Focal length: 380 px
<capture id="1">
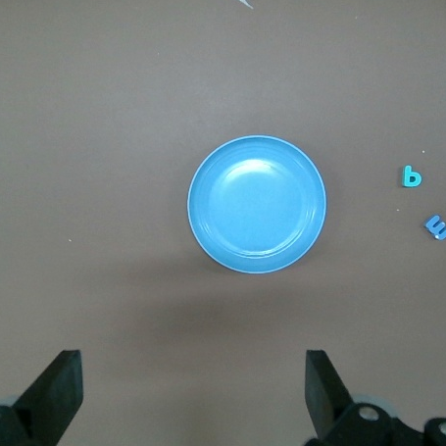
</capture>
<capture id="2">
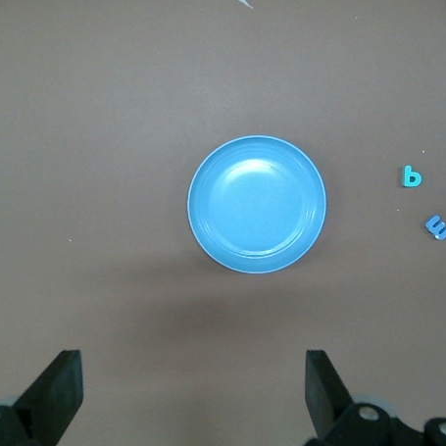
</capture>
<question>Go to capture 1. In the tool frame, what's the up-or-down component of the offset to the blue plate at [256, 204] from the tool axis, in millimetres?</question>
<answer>up: 43 mm</answer>
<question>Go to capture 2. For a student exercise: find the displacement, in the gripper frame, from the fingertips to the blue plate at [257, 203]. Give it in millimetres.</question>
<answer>right: 66 mm, up: 45 mm, forward: 398 mm</answer>
